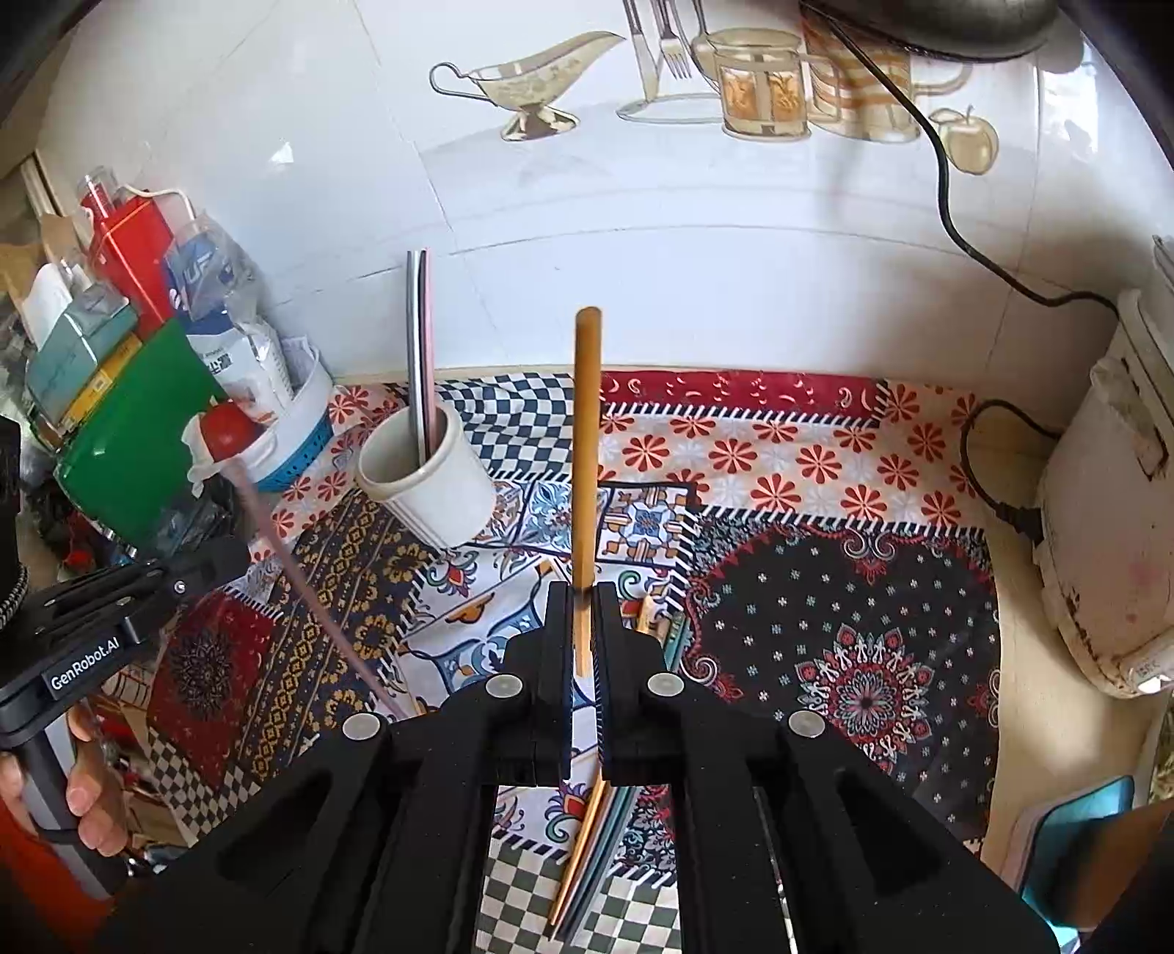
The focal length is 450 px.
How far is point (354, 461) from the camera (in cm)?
45.7
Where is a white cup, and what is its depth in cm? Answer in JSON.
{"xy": [442, 501], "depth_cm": 32.4}
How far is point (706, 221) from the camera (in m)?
0.259
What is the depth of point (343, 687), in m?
0.311
